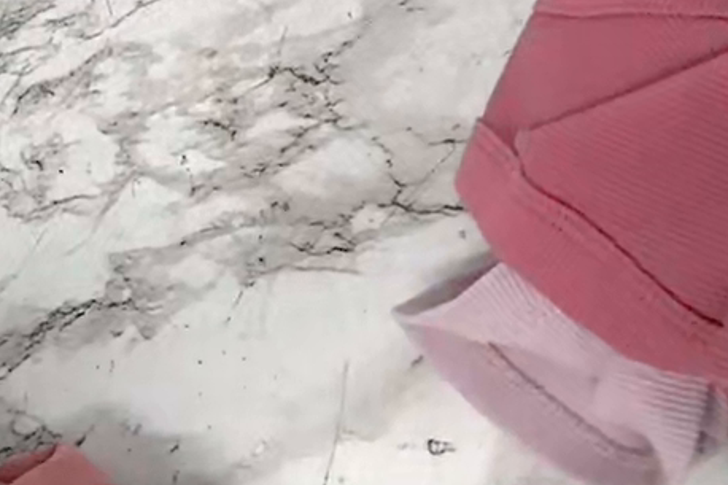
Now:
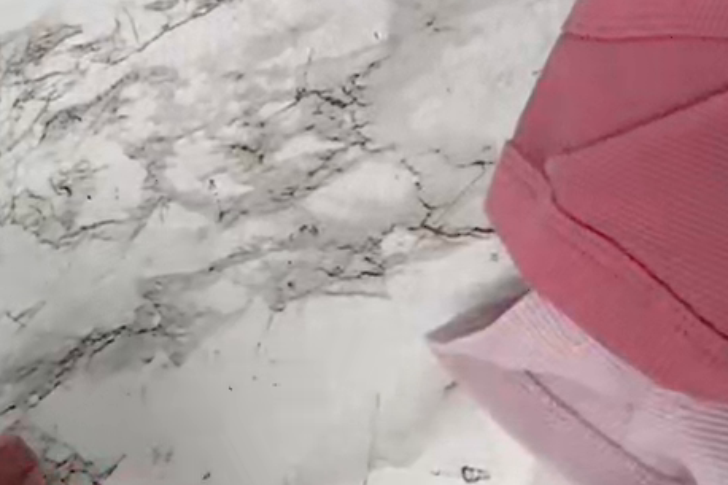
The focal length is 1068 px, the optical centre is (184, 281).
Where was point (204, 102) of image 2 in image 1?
[177, 78]
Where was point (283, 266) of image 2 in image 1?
[254, 241]
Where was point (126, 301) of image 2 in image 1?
[96, 275]
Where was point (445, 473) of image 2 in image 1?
[411, 445]
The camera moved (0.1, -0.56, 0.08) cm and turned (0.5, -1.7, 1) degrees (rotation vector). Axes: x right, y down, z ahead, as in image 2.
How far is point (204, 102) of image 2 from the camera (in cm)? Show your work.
Match in image 1: (177, 78)
Lens distortion: small, but non-square pixels can throw off triangulation
Estimated depth ≈ 45.9 cm
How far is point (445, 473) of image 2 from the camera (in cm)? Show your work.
Match in image 1: (411, 445)
Lens distortion: small, but non-square pixels can throw off triangulation
Estimated depth ≈ 32.9 cm
